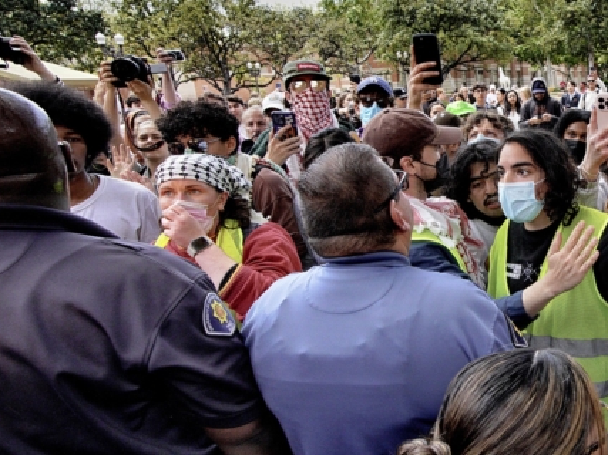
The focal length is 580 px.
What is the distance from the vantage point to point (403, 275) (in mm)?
1431

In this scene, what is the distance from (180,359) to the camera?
1.35m

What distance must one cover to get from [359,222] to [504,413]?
23.8 inches

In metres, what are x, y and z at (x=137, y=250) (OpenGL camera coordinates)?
(-0.39, -0.06, -1.42)

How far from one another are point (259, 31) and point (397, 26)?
8.07 metres

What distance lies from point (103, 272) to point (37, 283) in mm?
132

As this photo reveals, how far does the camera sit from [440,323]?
1320mm

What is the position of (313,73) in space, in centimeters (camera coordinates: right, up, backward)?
(9, 132, -496)

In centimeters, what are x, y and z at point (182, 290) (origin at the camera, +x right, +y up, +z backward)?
(-28, -15, -140)

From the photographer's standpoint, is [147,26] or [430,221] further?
[147,26]

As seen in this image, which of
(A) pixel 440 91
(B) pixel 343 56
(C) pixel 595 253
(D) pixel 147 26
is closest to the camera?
(C) pixel 595 253

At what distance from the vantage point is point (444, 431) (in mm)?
1119

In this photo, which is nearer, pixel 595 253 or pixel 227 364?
pixel 227 364

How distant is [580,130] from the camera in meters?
4.59

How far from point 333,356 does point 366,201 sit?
401 millimetres

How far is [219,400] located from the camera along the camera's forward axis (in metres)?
1.44

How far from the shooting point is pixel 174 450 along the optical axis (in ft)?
4.67

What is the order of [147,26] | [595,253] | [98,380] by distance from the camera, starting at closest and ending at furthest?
[98,380], [595,253], [147,26]

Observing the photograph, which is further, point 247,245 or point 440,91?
point 440,91

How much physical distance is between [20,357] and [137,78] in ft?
10.6

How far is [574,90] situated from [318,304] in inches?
790

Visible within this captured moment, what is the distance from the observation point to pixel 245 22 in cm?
2936

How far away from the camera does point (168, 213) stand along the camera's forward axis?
2161 millimetres
